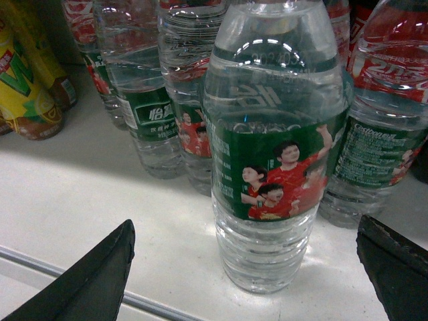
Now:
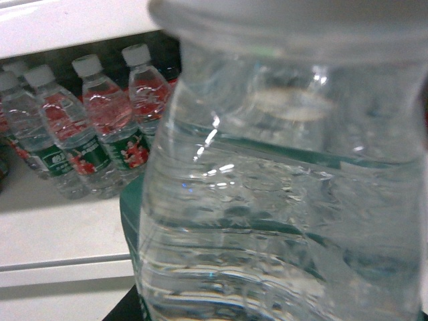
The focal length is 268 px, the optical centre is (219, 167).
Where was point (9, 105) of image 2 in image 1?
out of view
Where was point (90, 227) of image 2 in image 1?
[181, 242]
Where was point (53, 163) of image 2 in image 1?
[148, 120]
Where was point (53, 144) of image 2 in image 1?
[162, 87]
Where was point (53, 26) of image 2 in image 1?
out of view
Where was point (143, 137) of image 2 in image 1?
hidden
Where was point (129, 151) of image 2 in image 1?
hidden
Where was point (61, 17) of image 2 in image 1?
out of view
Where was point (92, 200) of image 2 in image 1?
[186, 189]
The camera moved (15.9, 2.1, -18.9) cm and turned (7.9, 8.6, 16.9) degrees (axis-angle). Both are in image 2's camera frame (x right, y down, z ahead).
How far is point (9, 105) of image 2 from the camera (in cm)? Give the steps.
Same point in image 1: out of view, so can't triangulate
Estimated depth ≈ 37.6 cm
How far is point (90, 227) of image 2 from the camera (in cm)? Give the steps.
Same point in image 1: (181, 242)
Lens distortion: small
Corrected for the turn = (181, 242) rotated by (-7.9, -8.6, -16.9) degrees = (168, 301)
Shift in x = 168 - 90 = 78 px
Pixels from centre = 168 - 219 = -51 px
Depth = (focal length * move right - pixels from centre * move ahead) / shift = (268 * 15.9 - (-51) * (-18.9)) / 78 = (4261.2 - 963.9) / 78 = 3297.3 / 78 = 42.3 cm
